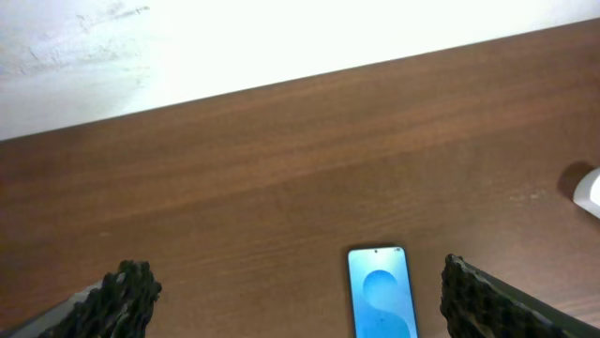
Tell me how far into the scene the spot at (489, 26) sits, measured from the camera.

The spot at (489, 26) sits about 0.46 meters away.

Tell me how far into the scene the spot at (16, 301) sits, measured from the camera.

The spot at (16, 301) sits about 0.37 meters away.

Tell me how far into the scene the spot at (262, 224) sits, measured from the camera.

The spot at (262, 224) sits about 0.40 meters away.

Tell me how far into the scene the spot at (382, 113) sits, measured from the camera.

The spot at (382, 113) sits about 0.45 meters away.

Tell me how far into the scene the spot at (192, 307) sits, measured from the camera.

The spot at (192, 307) sits about 0.37 meters away.

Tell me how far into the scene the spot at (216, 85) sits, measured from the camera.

The spot at (216, 85) sits about 0.43 meters away.

